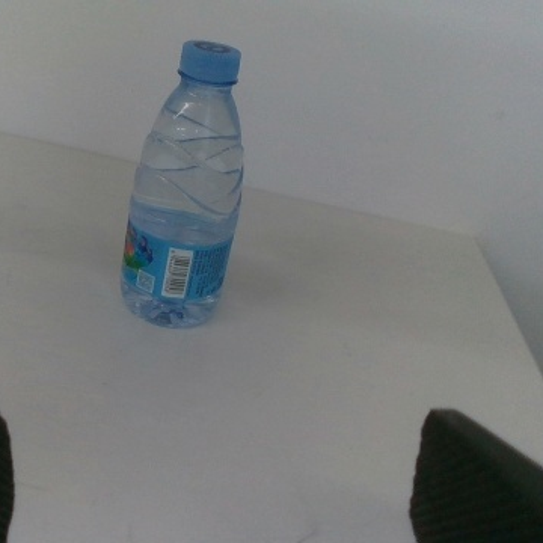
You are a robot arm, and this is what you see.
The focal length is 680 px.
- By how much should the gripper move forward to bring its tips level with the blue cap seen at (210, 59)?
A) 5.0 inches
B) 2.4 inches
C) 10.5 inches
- C
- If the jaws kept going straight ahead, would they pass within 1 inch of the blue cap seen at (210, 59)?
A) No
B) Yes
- A
